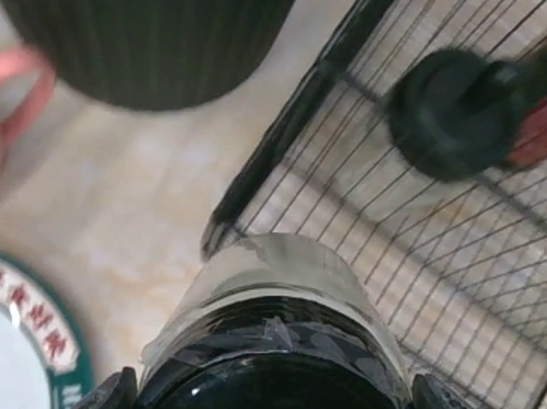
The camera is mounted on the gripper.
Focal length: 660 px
### Could you tell me the width of the black lid at (458,100)? Don't use digits.
Six centimetres

### Estimate the camera's range to the black lid at (458,100). Don't use digits.
Thirty centimetres

